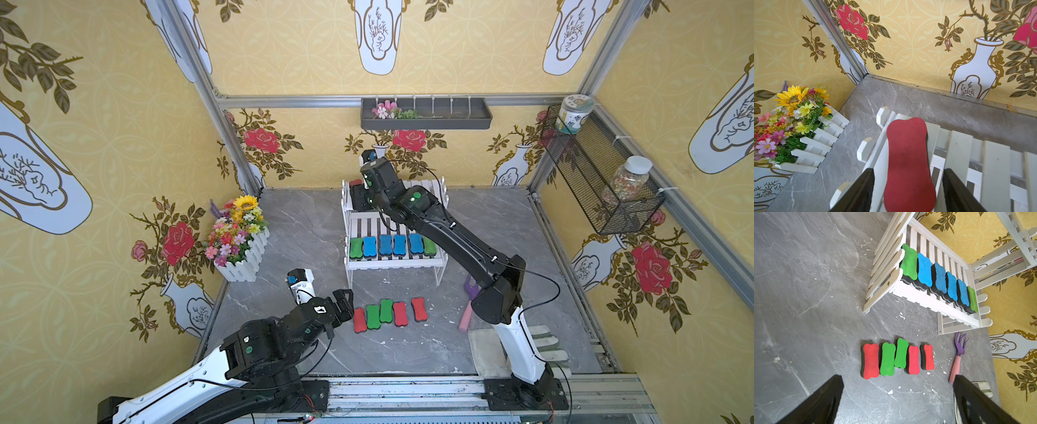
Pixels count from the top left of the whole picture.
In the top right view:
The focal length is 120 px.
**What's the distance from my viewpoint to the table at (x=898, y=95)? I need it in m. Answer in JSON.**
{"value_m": 0.514}

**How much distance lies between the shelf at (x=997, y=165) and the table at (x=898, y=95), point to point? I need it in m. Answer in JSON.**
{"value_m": 0.437}

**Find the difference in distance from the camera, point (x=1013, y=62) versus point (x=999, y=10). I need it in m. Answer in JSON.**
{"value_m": 0.055}

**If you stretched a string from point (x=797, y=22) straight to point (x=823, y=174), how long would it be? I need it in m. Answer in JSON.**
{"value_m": 0.459}

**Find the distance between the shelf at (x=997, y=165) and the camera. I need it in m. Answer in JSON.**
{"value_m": 0.091}

